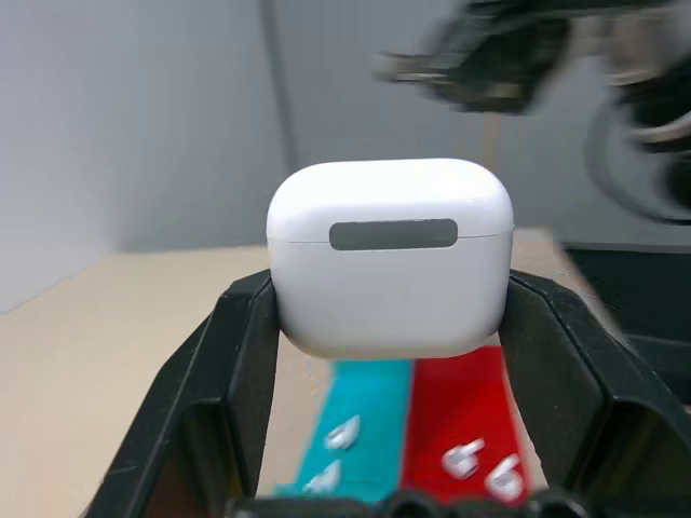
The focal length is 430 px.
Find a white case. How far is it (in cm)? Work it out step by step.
Pixel: (408, 288)
Endpoints: (270, 262), (509, 255)
Size in pixels = √((509 − 270)² + (262 − 255)²) = 239 px
Real size ≈ 4.8 cm
Distance = focal length × real size ÷ size in pixels = 430 × 4.8 ÷ 239 = 8.6 cm
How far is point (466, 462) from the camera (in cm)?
26.2
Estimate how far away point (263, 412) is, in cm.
7.8
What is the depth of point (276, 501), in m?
0.052
